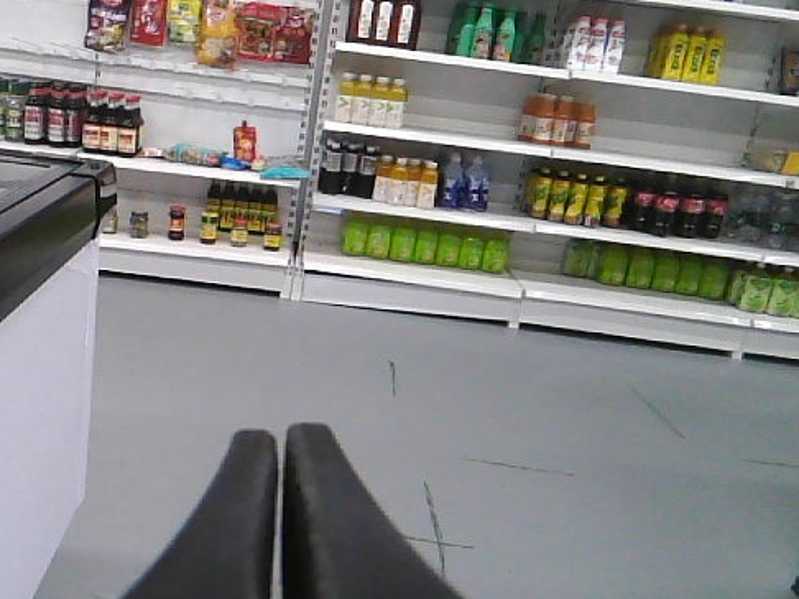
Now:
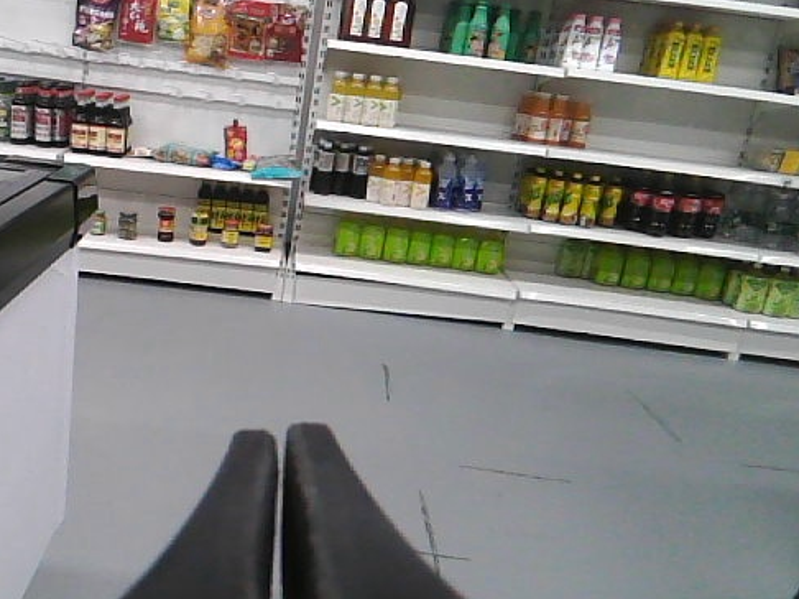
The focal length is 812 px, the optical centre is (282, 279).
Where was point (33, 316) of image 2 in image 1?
[57, 304]
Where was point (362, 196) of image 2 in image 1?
[369, 196]
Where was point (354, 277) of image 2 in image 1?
[361, 275]
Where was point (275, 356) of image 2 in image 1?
[283, 352]
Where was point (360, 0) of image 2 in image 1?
[368, 3]
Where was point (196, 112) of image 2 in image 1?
[206, 113]
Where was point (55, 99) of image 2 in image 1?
[67, 100]
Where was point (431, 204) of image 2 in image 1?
[437, 204]
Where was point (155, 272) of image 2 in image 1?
[166, 270]
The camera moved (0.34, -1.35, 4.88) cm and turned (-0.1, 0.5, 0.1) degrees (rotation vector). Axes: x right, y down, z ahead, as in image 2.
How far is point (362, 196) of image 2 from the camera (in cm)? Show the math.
Match in image 1: (369, 196)
Lens distortion: small
Corrected for the turn = (369, 196) rotated by (0.1, -0.5, -0.1) degrees = (362, 194)
Shift in y = 194 - 196 = -2 px, too small to triangulate
Depth ≈ 328.6 cm
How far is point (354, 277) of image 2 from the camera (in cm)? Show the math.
Match in image 1: (361, 275)
Lens distortion: small
Corrected for the turn = (361, 275) rotated by (0.1, -0.5, -0.1) degrees = (354, 273)
Shift in y = 273 - 277 = -4 px, too small to triangulate
Depth ≈ 320.6 cm
